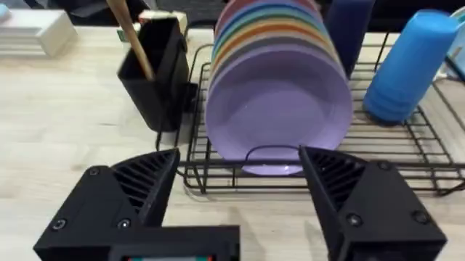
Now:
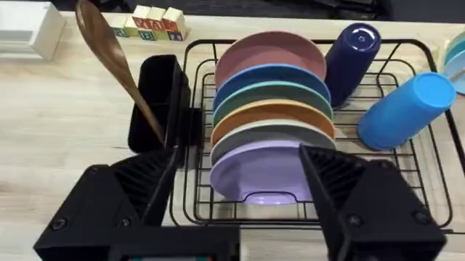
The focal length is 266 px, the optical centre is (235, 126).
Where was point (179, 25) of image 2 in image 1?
[182, 24]
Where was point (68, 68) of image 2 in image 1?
[69, 63]
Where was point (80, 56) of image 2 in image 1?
[83, 54]
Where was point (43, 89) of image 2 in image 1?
[39, 78]
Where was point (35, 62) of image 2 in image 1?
[37, 59]
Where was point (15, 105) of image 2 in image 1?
[6, 90]
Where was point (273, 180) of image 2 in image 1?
[278, 135]
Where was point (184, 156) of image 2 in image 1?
[178, 119]
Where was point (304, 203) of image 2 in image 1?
hidden
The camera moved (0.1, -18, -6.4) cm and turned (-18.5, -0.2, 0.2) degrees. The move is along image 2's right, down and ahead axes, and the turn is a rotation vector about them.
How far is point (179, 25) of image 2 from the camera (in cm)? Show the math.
Same point in image 1: (182, 24)
Lens distortion: small
With the camera's turn undone = (182, 24) rotated by (18.5, 0.2, -0.2) degrees = (171, -93)
Disparity in y = -93 - 25 = -118 px
Pixels from centre = -93 - 126 = -219 px
Depth = (focal length * move down - pixels from centre * move ahead) / disparity = (266 * (-18) - (-219) * (-6.4)) / (-118) = (-4788 - 1401.6) / (-118) = -6189.6 / (-118) = 52.5 cm
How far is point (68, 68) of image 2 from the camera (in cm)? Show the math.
Same point in image 1: (69, 63)
Lens distortion: small
With the camera's turn undone = (69, 63) rotated by (18.5, 0.2, -0.2) degrees = (46, -38)
Disparity in y = -38 - 68 = -106 px
Pixels from centre = -38 - 126 = -164 px
Depth = (focal length * move down - pixels from centre * move ahead) / disparity = (266 * (-18) - (-164) * (-6.4)) / (-106) = (-4788 - 1049.6) / (-106) = -5837.6 / (-106) = 55.1 cm
